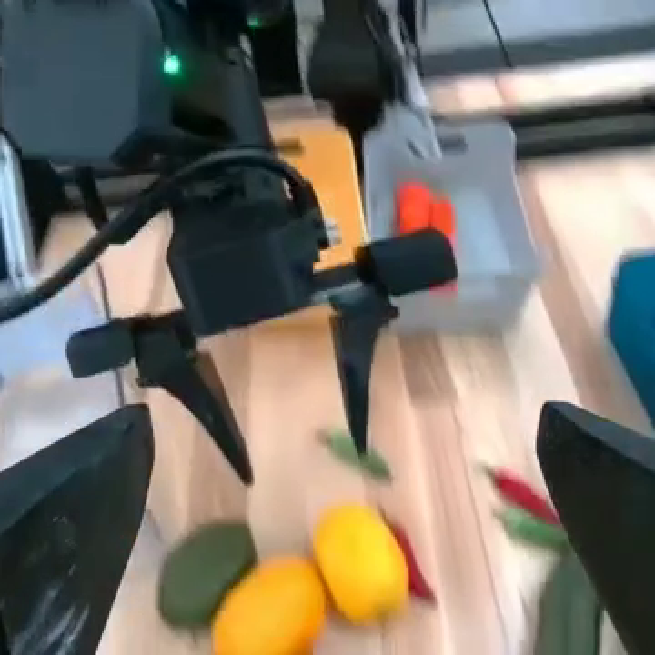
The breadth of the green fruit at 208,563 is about 0.044 m.
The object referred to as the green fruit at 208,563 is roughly 0.073 m long.
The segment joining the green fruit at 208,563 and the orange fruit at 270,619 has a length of 0.055 m.
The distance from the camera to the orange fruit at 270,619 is 0.348 m.
